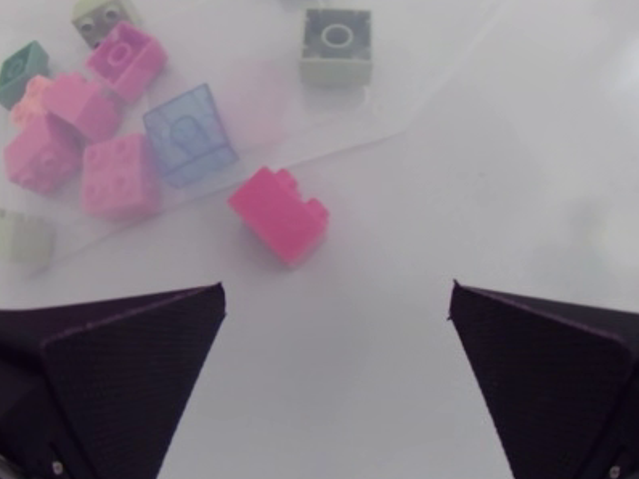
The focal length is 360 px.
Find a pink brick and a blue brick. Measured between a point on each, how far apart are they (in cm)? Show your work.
Pink brick: at (284, 219), depth ≈ 12.2 cm
Blue brick: at (185, 132), depth ≈ 13.7 cm
Gap across the image ≈ 5.6 cm
Depth gap = 13.7 - 12.2 = 1.5 cm
Straight-line distance = sqrt(gap across the image^2 + depth gap^2) = sqrt(5.6^2 + 1.5^2) = 5.8 cm
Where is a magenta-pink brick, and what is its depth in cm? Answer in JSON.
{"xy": [121, 180], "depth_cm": 13.1}
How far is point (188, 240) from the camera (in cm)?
15.0
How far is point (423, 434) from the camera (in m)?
0.13
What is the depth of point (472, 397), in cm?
13.6
